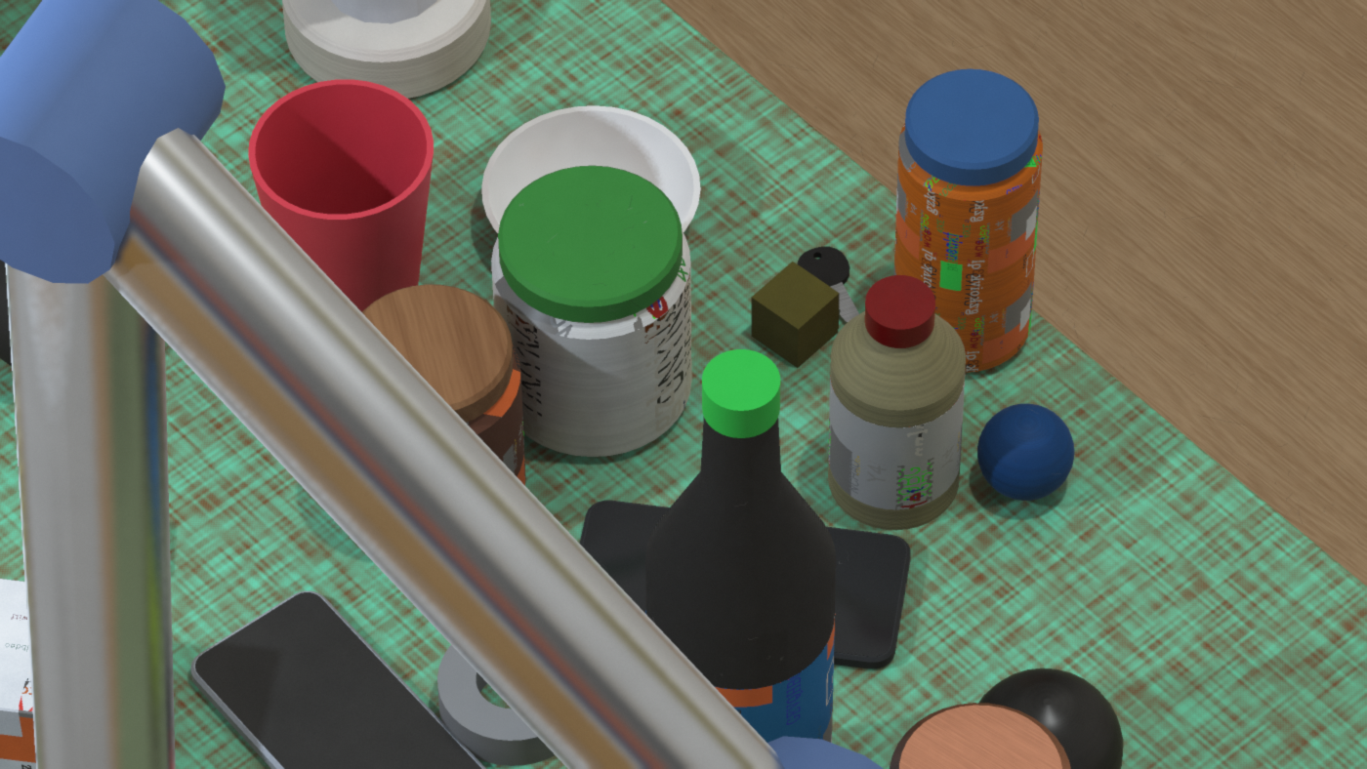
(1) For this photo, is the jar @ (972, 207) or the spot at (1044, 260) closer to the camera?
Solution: the jar @ (972, 207)
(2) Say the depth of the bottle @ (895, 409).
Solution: about 2.41 metres
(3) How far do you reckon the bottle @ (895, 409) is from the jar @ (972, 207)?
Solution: about 0.10 metres
